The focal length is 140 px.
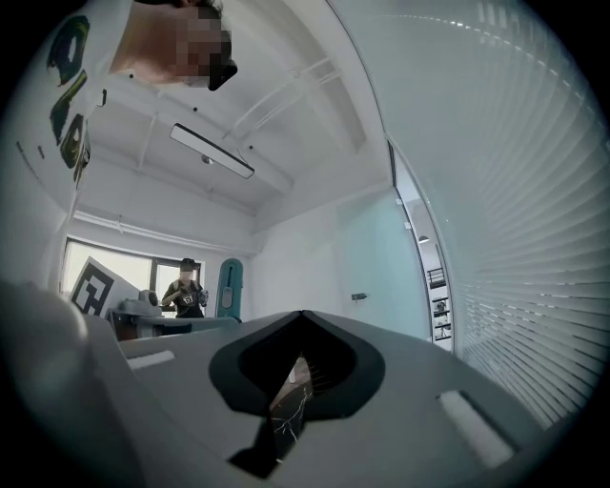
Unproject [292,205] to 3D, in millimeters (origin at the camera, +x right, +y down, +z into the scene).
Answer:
(-261, -744, 2851)

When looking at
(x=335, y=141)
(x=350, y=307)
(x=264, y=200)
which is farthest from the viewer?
(x=264, y=200)

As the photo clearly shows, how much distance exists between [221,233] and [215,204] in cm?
69.1

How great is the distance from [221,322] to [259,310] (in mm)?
3091

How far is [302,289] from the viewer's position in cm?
227.1

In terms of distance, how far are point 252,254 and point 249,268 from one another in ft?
1.262

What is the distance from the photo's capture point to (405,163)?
86.7 cm

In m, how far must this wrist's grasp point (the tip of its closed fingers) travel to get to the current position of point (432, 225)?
1.036

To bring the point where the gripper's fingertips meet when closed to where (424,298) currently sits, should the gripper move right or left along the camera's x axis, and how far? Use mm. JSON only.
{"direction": "right", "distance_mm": 1382}

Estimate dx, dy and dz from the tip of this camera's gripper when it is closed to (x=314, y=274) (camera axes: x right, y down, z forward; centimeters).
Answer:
(14.9, 46.3, 209.4)

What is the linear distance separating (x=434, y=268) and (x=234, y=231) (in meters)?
7.939

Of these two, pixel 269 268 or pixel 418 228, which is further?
pixel 418 228

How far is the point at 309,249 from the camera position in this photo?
2.356 m

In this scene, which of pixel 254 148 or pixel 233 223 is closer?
pixel 254 148

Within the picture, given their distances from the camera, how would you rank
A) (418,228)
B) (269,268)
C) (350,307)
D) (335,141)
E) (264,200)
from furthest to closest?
(418,228) → (264,200) → (269,268) → (335,141) → (350,307)

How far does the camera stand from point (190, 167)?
82.57 inches

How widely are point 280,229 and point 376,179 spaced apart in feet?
6.409

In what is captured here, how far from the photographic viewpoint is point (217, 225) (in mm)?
2778

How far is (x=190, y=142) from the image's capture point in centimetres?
120.5

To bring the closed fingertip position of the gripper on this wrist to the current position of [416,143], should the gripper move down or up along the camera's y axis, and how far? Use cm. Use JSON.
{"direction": "up", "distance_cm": 59.4}

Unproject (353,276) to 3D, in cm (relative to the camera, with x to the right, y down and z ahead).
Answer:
(64.6, 47.0, 184.2)

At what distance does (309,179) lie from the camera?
8.998 ft

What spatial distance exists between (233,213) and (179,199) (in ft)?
3.951

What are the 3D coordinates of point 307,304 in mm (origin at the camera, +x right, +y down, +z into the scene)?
(38, 991, 2160)

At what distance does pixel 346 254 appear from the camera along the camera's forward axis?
1.963 m

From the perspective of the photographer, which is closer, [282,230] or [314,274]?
[314,274]

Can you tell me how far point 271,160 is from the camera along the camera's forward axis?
8.149 ft
